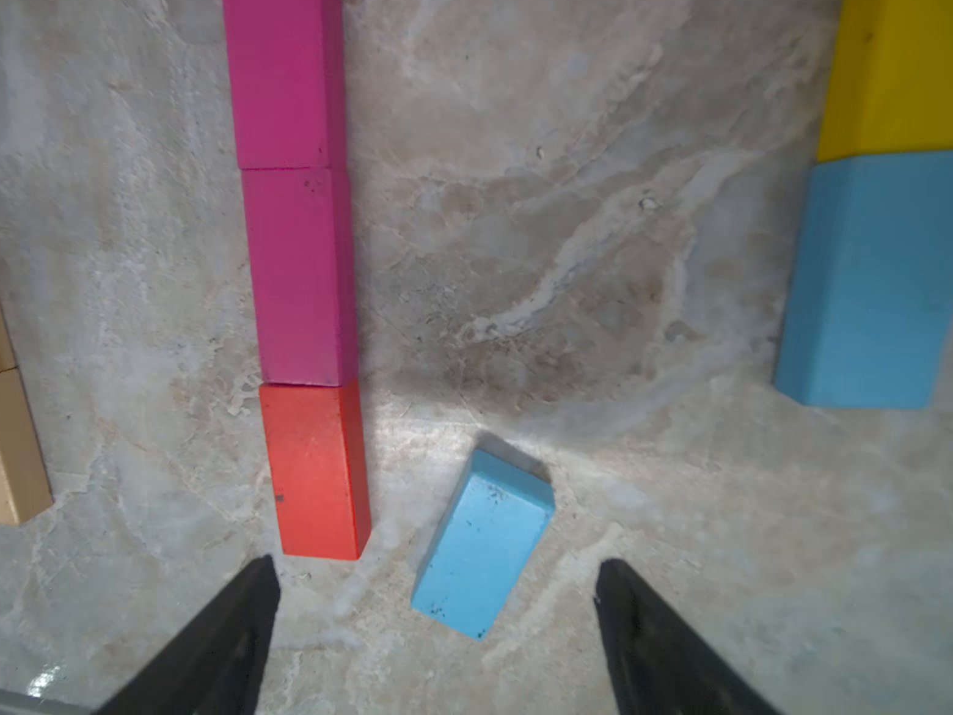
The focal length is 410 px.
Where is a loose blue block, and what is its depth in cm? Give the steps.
Position in the image: (479, 539)
Edge pixels: (441, 622), (527, 455)
Apparent size = √((527 - 441)² + (622 - 455)²) = 188 px
Real size ≈ 6.3 cm
Depth = focal length · real size / apparent size = 410 · 6.3 / 188 = 13.7 cm
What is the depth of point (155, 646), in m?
0.192
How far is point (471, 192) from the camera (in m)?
0.124
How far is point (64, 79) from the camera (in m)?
0.136
